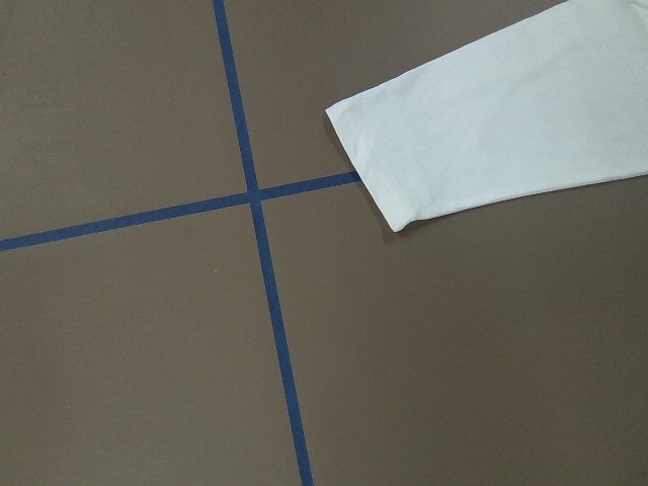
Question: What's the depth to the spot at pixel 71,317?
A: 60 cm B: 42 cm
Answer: B

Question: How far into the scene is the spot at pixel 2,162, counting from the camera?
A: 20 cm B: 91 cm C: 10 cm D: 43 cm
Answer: D

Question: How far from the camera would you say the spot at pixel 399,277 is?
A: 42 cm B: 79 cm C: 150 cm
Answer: A

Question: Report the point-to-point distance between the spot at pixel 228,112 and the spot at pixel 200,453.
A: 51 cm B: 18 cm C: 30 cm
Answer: C

